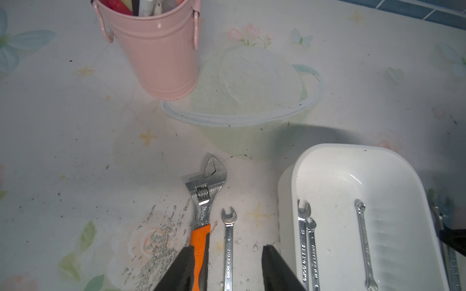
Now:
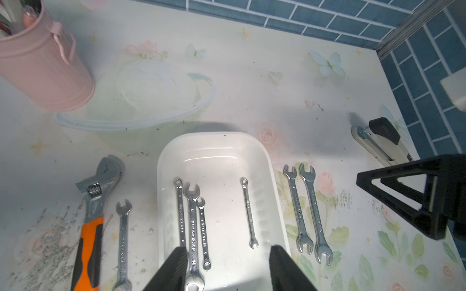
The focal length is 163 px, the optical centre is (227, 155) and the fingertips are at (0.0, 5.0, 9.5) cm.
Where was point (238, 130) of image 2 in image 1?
[354, 140]
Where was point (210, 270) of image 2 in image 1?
out of view
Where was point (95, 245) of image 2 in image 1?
[204, 256]
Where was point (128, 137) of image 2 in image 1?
[231, 136]
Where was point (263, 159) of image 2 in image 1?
[407, 187]
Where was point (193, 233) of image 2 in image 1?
[304, 259]
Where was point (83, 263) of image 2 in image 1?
[195, 274]
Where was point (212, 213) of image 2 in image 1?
[322, 239]
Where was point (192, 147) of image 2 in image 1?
[313, 158]
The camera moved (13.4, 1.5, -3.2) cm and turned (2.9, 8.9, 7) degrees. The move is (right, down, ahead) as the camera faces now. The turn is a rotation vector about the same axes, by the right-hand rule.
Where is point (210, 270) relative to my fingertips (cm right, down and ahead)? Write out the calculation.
Match in image 1: out of view, so can't triangulate
Depth by eye ~ 24.7 cm
Right of the camera ~ -2.6 cm
Down from the camera ~ 16.3 cm
Offset = (right, down, depth) - fingertips = (-2.6, 16.3, 24.7) - (0.0, 5.0, 9.5) = (-2.6, 11.3, 15.2) cm
Would the fingertips close on that exact spot? no
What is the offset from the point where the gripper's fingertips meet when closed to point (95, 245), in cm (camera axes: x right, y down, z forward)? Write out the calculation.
Match in image 1: (204, 256)
Lens distortion: small
Corrected for the turn = (204, 256) rotated by (-2.9, -8.9, -7) degrees = (190, 275)
Parallax in x = 190 - 95 = 95 px
Pixels from centre = 190 - 227 = -37 px
Depth = (focal length * move right - pixels from centre * move ahead) / parallax = (163 * 13.4 - (-37) * (-3.2)) / 95 = (2184.2 - 118.4) / 95 = 2065.8 / 95 = 21.7 cm
Right of the camera ~ -17.6 cm
Down from the camera ~ 11.1 cm
Offset = (right, down, depth) - fingertips = (-17.6, 11.1, 21.7) - (0.0, 5.0, 9.5) = (-17.6, 6.1, 12.2) cm
Would the fingertips close on that exact spot? no
